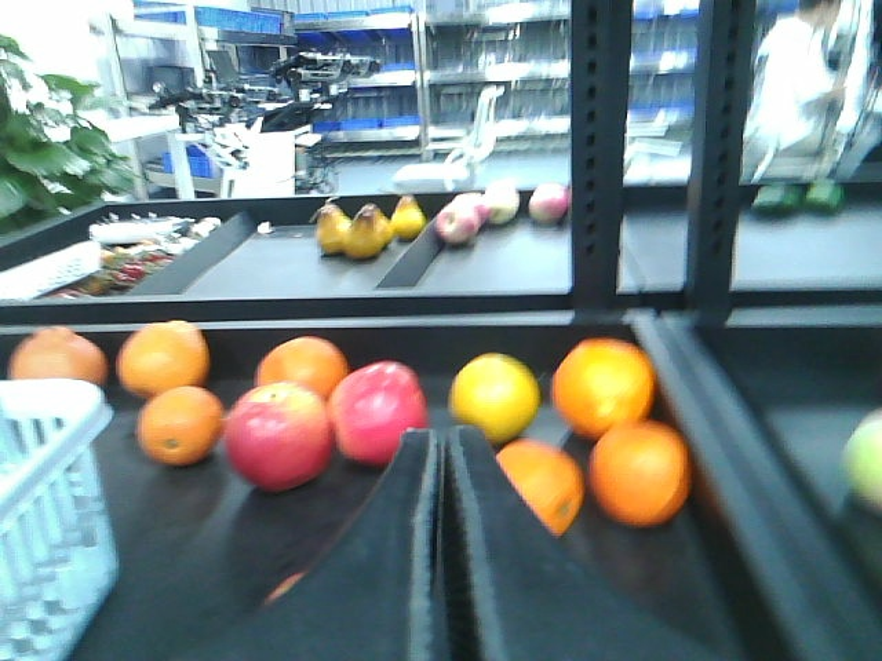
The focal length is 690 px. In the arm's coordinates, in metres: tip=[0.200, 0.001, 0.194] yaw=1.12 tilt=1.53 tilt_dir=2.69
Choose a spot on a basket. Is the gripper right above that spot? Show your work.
Basket: at (57, 537)
Spot straight below the gripper: below the image
Gap right in the image ≈ -0.239 m
Gap up in the image ≈ 0.239 m
Image right, in the arm's axes = (cos(yaw), sin(yaw)) = (cos(1.12), sin(1.12)) = (0.436, 0.900)
Image up, in the arm's axes = (-sin(yaw), cos(yaw)) = (-0.900, 0.436)
Move = gap right · image right + gap up · image up = -0.239 · (0.436, 0.900) + 0.239 · (-0.900, 0.436) = (-0.319, -0.111) m
New position = tip + move = (0.200, 0.001) + (-0.319, -0.111) = (-0.119, -0.110) m
Distance to move = √((-0.319)² + (-0.111)²) = 0.338 m
Lined up (within 0.02 m)? 0.338 ≥ 0.02, so no
